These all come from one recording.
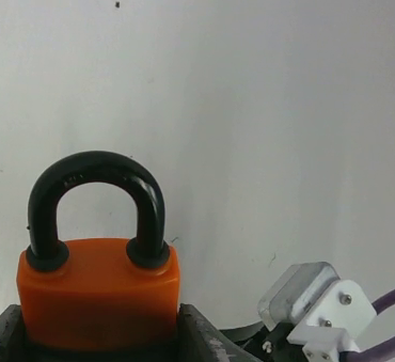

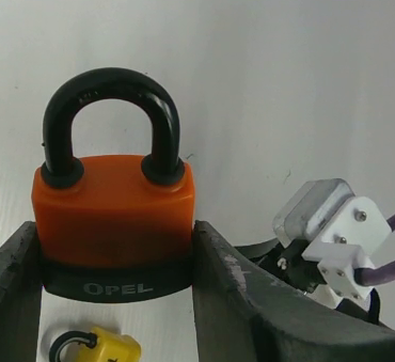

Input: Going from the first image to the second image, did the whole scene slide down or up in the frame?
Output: Up.
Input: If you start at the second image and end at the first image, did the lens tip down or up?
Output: Up.
